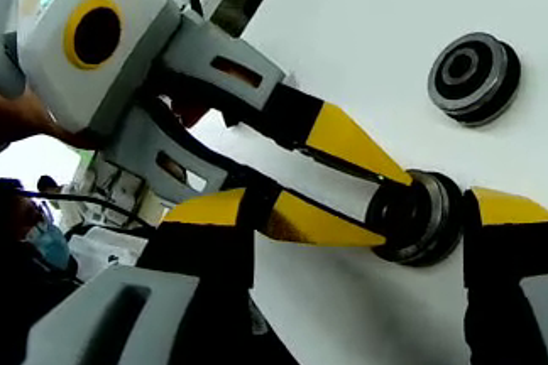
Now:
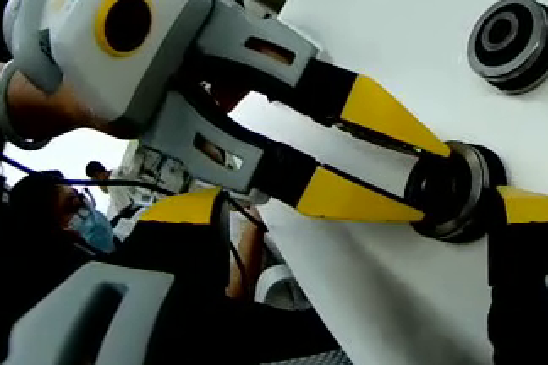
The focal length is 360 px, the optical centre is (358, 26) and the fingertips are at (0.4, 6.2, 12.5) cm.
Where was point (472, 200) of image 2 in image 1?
[432, 226]
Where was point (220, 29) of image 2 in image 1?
[187, 46]
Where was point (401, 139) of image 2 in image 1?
[363, 166]
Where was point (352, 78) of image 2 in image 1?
[319, 105]
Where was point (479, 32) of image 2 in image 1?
[440, 67]
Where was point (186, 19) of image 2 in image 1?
[154, 34]
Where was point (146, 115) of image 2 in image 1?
[109, 129]
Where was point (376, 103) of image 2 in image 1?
[340, 130]
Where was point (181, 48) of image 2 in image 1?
[147, 62]
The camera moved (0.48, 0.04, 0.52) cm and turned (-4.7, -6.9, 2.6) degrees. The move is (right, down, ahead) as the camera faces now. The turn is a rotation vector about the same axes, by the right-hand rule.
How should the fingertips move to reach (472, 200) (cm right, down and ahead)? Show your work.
In image 1: (432, 226)
Lens distortion: too large to triangulate
Estimated depth ≈ 11.5 cm
Right of the camera ≈ 4.1 cm
Down from the camera ≈ 6.3 cm
Offset = (right, down, depth) - fingertips = (4.1, 6.3, 11.5) - (0.4, 6.2, 12.5) = (3.7, 0.1, -1.0) cm
Would the fingertips close on that exact spot? maybe
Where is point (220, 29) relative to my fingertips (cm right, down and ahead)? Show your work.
In image 1: (187, 46)
Lens distortion: too large to triangulate
Estimated depth ≈ 15.7 cm
Right of the camera ≈ -6.3 cm
Down from the camera ≈ 0.1 cm
Offset = (right, down, depth) - fingertips = (-6.3, 0.1, 15.7) - (0.4, 6.2, 12.5) = (-6.7, -6.1, 3.2) cm
Would the fingertips close on that exact spot? no
